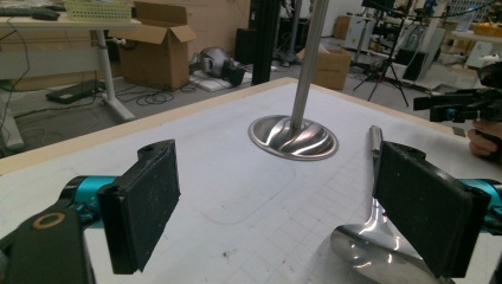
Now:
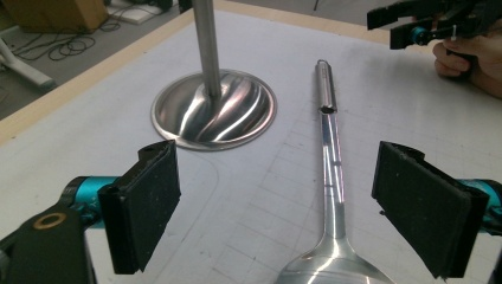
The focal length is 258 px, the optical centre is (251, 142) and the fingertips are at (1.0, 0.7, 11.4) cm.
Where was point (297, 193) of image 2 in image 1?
[351, 194]
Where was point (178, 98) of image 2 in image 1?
[267, 125]
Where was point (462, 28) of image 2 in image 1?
[485, 114]
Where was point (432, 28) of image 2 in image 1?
[462, 111]
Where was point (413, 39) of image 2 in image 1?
[447, 116]
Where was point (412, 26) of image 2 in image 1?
[446, 107]
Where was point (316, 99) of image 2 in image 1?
[369, 147]
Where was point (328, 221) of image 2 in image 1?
[374, 210]
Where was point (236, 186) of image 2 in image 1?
[307, 181]
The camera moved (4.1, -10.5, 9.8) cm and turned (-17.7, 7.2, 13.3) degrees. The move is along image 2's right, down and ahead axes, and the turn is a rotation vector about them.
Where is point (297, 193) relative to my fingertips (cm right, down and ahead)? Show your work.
In image 1: (351, 194)
Lens distortion: small
With the camera's turn undone = (351, 194) rotated by (17.7, -7.2, -13.3) degrees = (315, 94)
Parallax in y = 94 − 193 = -99 px
Pixels from centre = 94 − 142 = -48 px
Depth = (focal length × move down − pixels from centre × move ahead) ÷ parallax = (258 × (-10.5) − (-48) × 9.8) ÷ (-99) = (-2709 − (-470.4)) ÷ (-99) = -2238.6 ÷ (-99) = 22.6 cm
Right of the camera = (x − centre x) × depth ÷ focal length = (297 − 251) × 22.6 ÷ 258 = 4.0 cm
Down from the camera = (y − centre y) × depth ÷ focal length = (193 − 142) × 22.6 ÷ 258 = 4.5 cm
Offset = (right, down, depth) − fingertips = (4.0, 4.5, 22.6) − (1.0, 0.7, 11.4) = (3.0, 3.8, 11.2) cm
Between the fingers? no
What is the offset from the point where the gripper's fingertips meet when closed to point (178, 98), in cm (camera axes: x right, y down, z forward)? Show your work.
In image 1: (267, 125)
Lens distortion: small
With the camera's turn undone = (267, 125) rotated by (17.7, -7.2, -13.3) degrees = (220, 41)
Parallax in y = 41 − 98 = -57 px
Pixels from centre = 41 − 142 = -101 px
Depth = (focal length × move down − pixels from centre × move ahead) ÷ parallax = (258 × (-10.5) − (-101) × 9.8) ÷ (-57) = (-2709 − (-989.8)) ÷ (-57) = -1719.2 ÷ (-57) = 30.2 cm
Right of the camera = (x − centre x) × depth ÷ focal length = (178 − 251) × 30.2 ÷ 258 = -8.5 cm
Down from the camera = (y − centre y) × depth ÷ focal length = (98 − 142) × 30.2 ÷ 258 = -5.2 cm
Offset = (right, down, depth) − fingertips = (-8.5, -5.2, 30.2) − (1.0, 0.7, 11.4) = (-9.5, -5.9, 18.8) cm
Between the fingers? no
